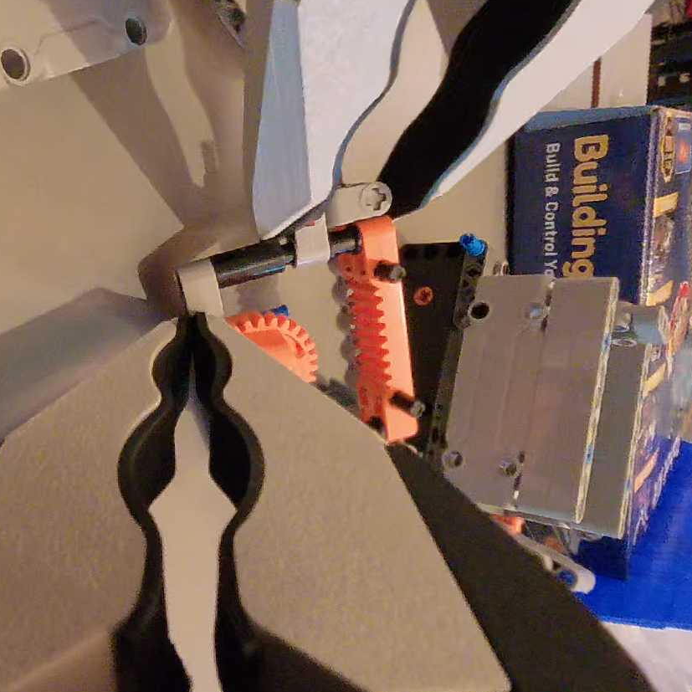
Say the depth of the surface at <507, 578>.
=> ~8.0 cm.
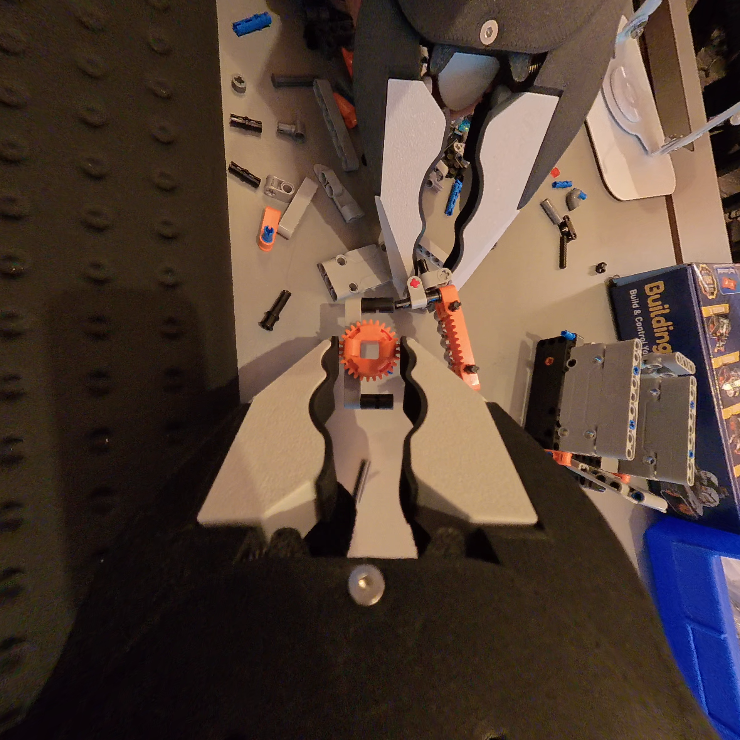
Say the depth of the surface at <357, 733>.
=> ~3.6 cm.
